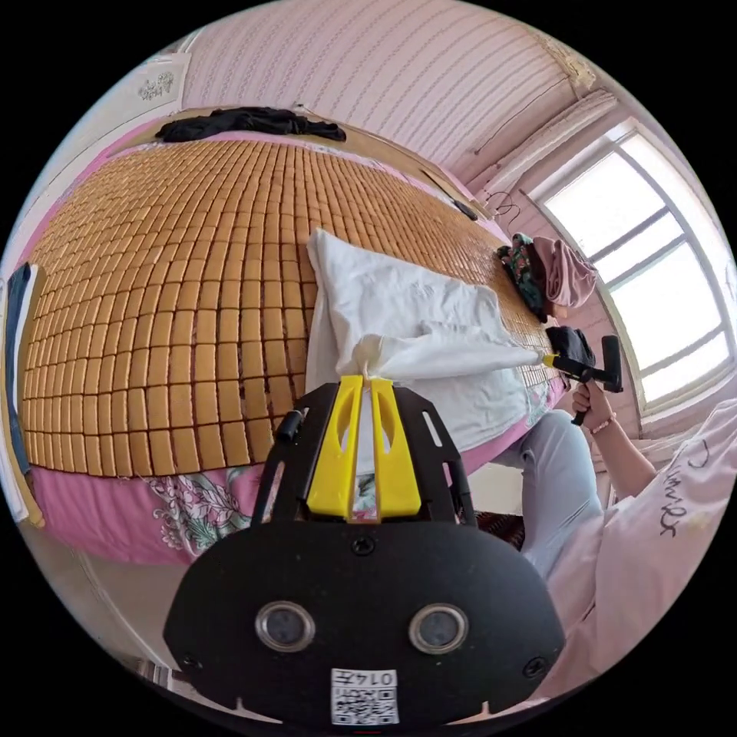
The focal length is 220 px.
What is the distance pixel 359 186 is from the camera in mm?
482

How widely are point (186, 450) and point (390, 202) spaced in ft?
2.378

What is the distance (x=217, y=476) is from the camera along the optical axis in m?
0.165

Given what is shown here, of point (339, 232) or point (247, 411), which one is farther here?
point (339, 232)

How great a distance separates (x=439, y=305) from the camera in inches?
15.96

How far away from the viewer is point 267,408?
8.18 inches

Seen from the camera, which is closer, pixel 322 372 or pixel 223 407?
pixel 223 407

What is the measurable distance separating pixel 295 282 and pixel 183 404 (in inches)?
8.12

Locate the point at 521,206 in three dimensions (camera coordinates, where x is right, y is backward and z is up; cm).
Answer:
(142.7, -137.0, 161.3)

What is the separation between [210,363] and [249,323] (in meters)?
0.065

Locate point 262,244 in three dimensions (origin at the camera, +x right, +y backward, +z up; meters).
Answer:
(-0.167, -0.270, 0.200)

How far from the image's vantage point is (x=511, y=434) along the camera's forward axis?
17.18 inches

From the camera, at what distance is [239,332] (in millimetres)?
220

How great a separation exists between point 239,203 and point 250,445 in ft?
1.342

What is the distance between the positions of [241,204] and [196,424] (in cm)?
37.8

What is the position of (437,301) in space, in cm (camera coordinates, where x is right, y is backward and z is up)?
(13.2, -40.6, 14.8)

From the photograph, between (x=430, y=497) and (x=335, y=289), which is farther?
(x=335, y=289)

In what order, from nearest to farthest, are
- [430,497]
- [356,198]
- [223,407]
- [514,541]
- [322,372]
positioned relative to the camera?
[430,497]
[223,407]
[322,372]
[514,541]
[356,198]

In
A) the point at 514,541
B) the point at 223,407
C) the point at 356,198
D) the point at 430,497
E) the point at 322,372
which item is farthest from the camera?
the point at 356,198

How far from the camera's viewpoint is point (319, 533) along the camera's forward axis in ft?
0.157

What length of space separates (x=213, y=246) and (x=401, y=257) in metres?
0.359

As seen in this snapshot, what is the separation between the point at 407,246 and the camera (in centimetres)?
45.8

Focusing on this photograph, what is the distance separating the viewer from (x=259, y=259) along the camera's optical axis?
259 millimetres
